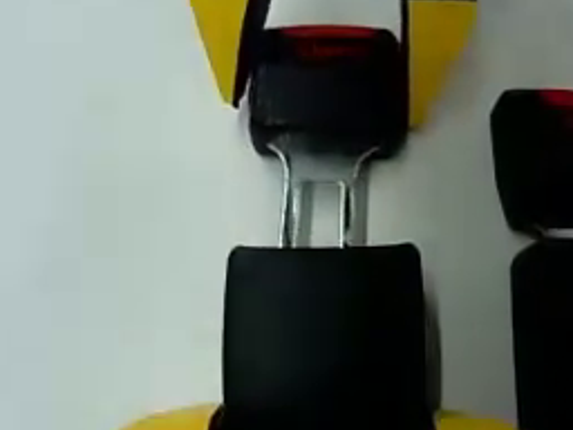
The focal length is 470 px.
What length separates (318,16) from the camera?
0.631 feet

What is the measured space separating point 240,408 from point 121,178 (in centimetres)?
10.3

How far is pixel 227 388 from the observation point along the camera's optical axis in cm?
10.6

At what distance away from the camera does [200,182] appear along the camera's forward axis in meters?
0.17

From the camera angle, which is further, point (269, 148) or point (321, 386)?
point (269, 148)

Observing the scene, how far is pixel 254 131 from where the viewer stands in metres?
0.15

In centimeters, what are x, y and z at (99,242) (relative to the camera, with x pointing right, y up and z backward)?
(-6.7, -1.1, -16.2)

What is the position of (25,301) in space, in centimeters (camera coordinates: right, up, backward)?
(-9.7, -3.3, -15.6)

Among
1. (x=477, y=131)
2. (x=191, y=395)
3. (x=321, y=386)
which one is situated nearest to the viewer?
(x=321, y=386)

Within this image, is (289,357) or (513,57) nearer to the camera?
(289,357)

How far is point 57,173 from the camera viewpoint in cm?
17.6

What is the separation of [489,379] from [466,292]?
0.03 metres

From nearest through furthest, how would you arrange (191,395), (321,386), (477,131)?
(321,386) < (191,395) < (477,131)

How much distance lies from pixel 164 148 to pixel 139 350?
0.244 feet

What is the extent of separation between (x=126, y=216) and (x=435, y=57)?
11.8 centimetres

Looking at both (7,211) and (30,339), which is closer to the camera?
(30,339)

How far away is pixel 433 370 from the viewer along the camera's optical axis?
132 millimetres

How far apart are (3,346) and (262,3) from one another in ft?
0.51

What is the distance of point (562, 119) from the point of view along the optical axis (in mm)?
122

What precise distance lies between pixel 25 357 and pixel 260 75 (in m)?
0.13

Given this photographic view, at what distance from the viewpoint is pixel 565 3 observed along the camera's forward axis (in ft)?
0.60

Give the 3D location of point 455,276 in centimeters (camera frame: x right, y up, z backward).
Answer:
(5.3, -2.0, -14.2)

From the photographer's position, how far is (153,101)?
184mm
